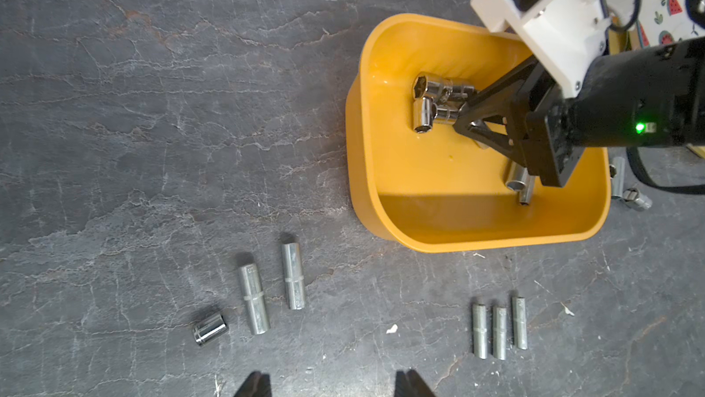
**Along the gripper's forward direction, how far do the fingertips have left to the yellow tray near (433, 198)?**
19.7 cm.

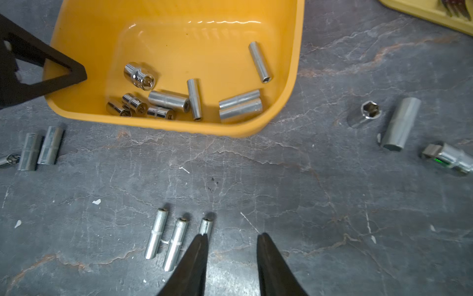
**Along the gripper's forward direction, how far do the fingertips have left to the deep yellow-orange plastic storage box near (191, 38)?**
19.3 cm.

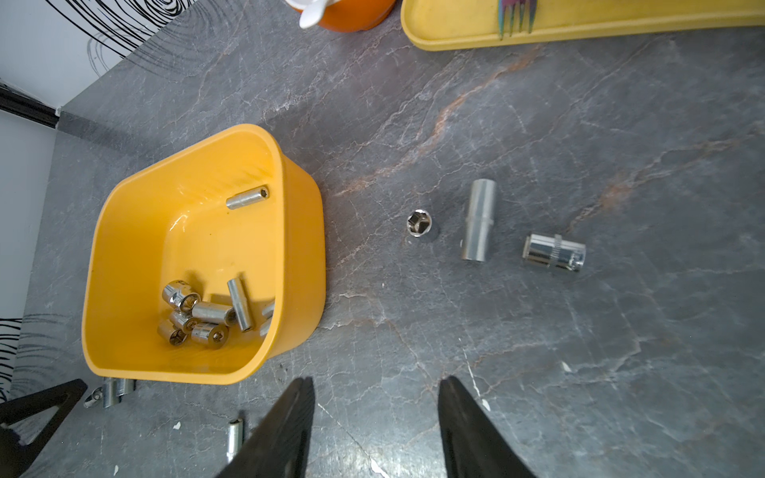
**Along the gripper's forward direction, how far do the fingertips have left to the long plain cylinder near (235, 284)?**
13.9 cm.

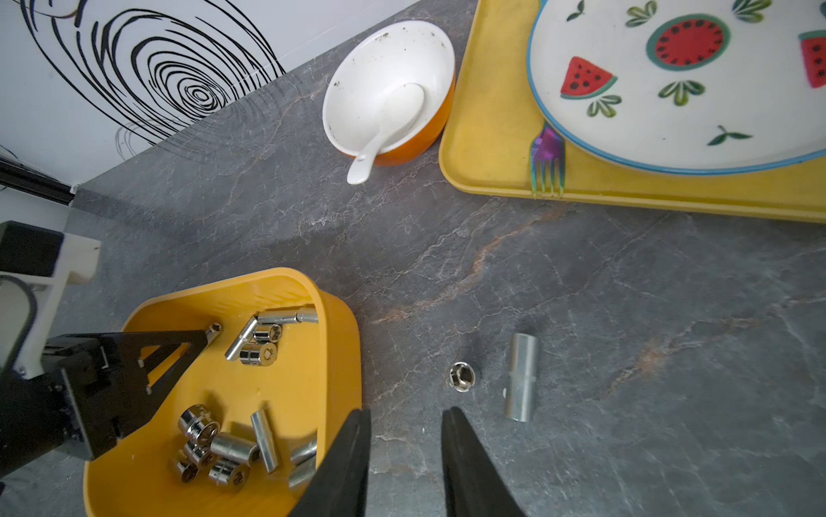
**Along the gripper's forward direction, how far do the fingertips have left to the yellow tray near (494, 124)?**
20.1 cm.

